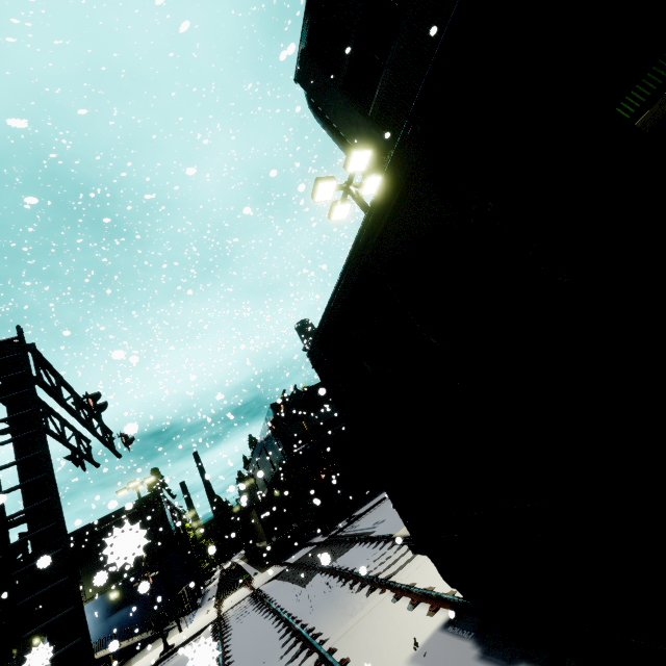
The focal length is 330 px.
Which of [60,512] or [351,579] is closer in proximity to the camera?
[60,512]

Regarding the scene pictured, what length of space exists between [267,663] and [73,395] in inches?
358

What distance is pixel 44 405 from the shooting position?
9.94 metres

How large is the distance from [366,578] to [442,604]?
4.12 meters

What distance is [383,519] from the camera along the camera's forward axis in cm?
1812

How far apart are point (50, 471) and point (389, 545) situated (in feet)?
34.9

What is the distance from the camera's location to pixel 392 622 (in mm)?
6465

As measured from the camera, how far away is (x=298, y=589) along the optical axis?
14398 mm

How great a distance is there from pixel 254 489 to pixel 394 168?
68077 millimetres

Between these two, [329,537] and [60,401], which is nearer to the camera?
[60,401]

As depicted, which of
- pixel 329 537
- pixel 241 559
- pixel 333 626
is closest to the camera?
pixel 333 626

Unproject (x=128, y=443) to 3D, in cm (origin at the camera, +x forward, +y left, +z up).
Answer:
(1415, 869, -471)

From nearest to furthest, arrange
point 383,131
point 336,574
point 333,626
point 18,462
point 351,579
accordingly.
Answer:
point 18,462 → point 333,626 → point 383,131 → point 351,579 → point 336,574

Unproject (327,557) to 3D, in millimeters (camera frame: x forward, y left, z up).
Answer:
(4996, 86, -3365)

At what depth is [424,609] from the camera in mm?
6258

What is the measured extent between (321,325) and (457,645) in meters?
5.05

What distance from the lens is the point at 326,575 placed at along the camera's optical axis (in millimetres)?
13516

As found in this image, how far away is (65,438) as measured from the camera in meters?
10.7

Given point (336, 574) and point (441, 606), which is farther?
point (336, 574)

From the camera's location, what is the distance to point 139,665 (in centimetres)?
1866

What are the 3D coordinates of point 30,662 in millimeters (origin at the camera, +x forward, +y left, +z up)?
(2146, 1949, -2123)

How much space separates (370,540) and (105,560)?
94.7ft

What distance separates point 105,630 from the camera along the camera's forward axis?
27.2 meters
